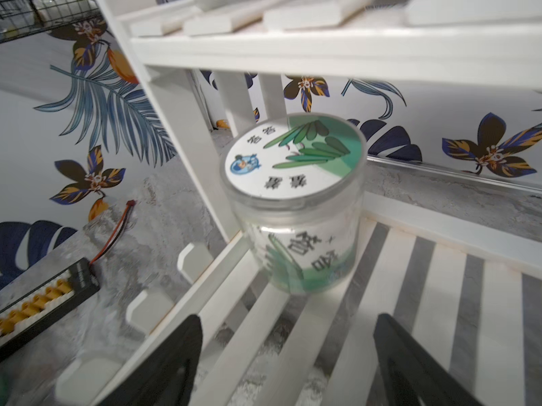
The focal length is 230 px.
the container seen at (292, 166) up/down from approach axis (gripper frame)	4.9 cm up
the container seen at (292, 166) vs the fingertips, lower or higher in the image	higher
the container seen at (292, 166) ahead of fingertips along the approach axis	5.0 cm
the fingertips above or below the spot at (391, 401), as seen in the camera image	above
